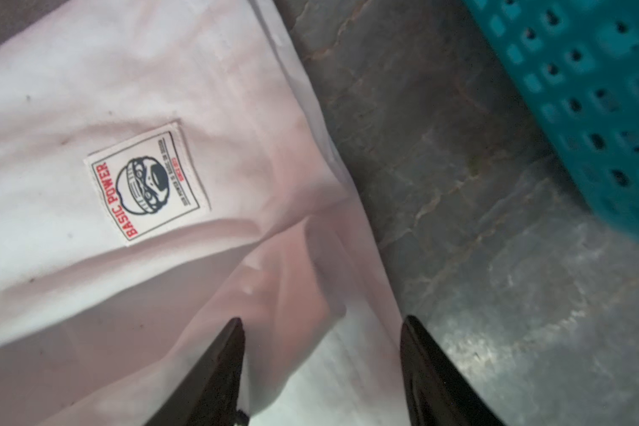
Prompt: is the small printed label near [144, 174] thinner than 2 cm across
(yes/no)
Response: No.

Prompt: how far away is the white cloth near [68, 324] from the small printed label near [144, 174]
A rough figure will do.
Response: They're about 8 cm apart.

